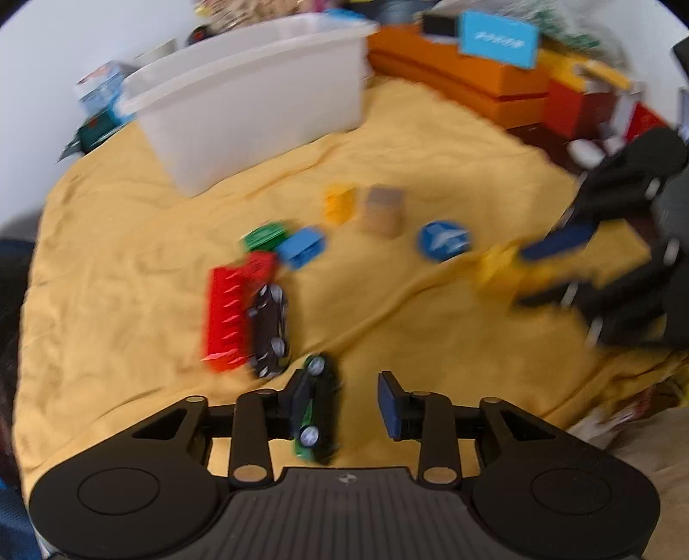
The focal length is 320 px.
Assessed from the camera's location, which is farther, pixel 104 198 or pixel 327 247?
pixel 104 198

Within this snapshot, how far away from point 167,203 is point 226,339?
0.708 ft

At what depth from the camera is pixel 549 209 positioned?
0.808ft

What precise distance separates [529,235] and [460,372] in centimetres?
13.9

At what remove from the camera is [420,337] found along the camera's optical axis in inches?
7.79

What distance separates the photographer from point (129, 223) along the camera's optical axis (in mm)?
286

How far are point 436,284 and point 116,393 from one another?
0.246m

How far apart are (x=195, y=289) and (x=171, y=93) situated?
176 millimetres

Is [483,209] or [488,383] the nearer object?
[488,383]

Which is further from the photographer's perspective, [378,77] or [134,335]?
[378,77]

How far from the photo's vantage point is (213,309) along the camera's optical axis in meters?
0.199

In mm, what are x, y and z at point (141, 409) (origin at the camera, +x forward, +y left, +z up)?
(178, 139, -70)

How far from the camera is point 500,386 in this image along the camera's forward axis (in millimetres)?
171

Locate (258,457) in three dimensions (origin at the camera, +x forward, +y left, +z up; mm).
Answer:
(65, 20, -34)

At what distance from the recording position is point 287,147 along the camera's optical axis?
328 millimetres

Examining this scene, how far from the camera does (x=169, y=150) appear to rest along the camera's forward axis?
25.2 cm

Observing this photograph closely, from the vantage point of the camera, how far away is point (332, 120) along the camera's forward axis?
0.328m
